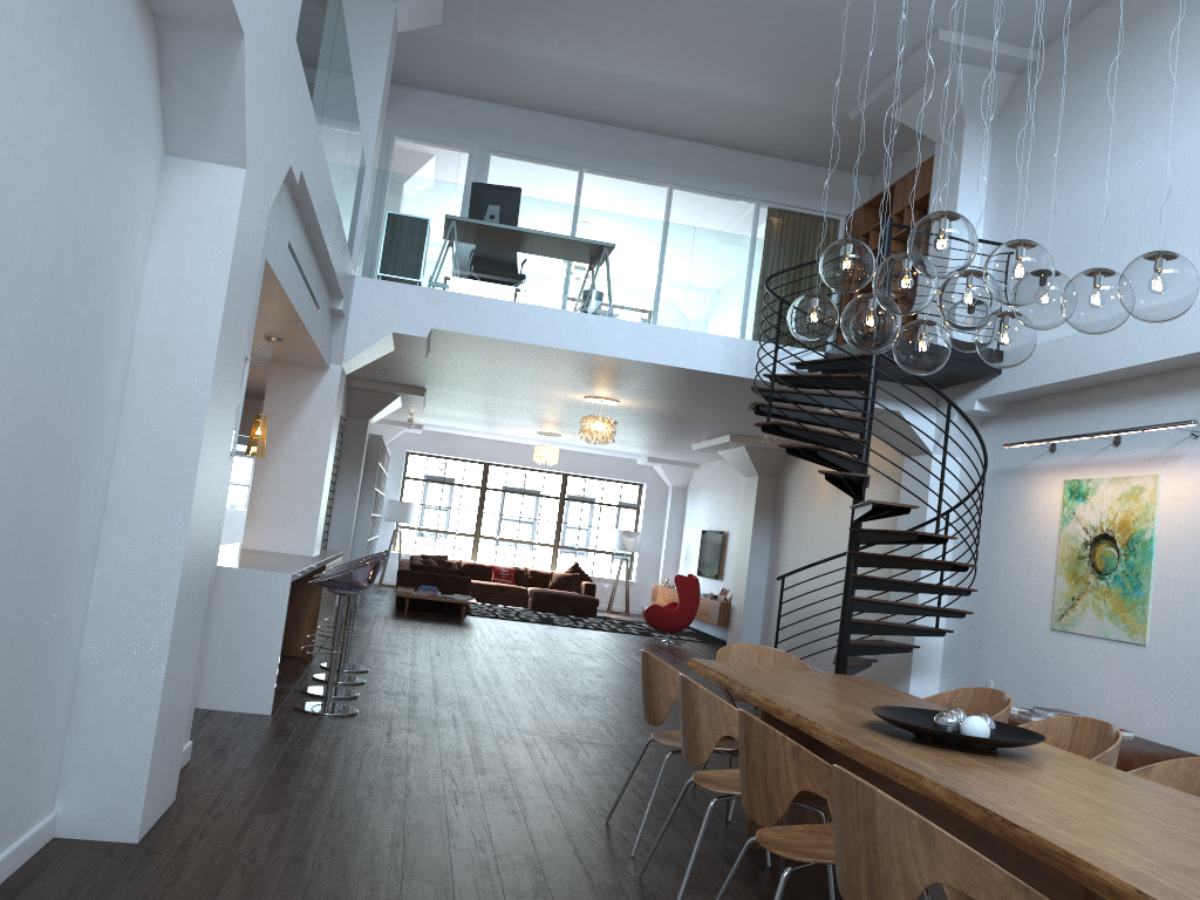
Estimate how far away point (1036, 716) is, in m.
7.250
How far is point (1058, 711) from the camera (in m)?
7.659
